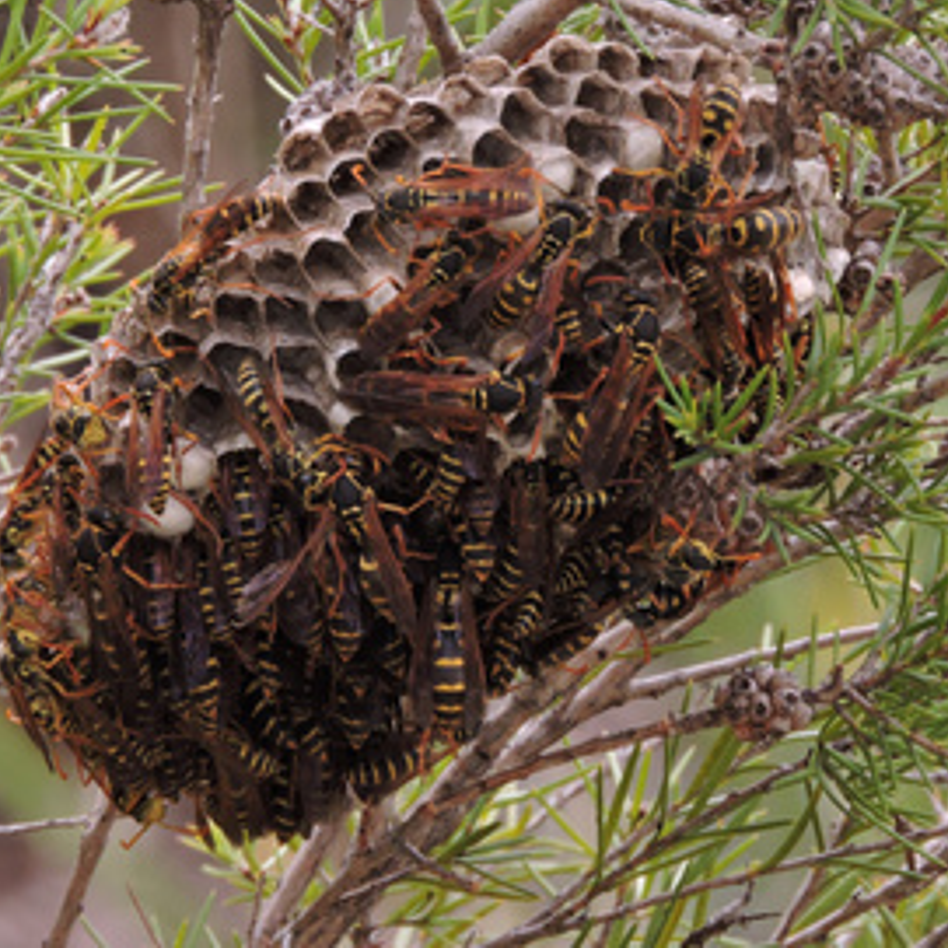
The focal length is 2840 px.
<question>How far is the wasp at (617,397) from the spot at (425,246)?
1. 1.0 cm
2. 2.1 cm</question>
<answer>2.</answer>
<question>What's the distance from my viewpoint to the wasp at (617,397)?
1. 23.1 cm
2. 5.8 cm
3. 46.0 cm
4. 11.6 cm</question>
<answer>1.</answer>
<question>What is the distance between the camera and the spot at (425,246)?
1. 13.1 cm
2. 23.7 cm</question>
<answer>2.</answer>
